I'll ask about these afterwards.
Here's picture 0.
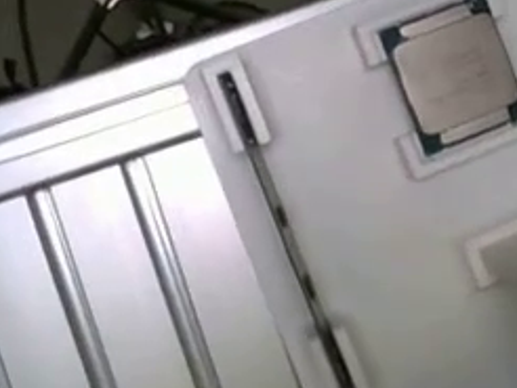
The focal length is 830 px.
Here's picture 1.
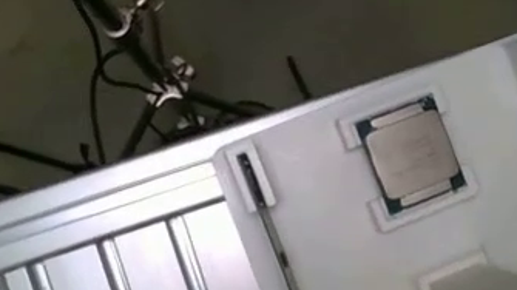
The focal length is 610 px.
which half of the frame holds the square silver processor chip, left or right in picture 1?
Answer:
right
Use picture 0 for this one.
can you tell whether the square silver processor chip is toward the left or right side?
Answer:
right
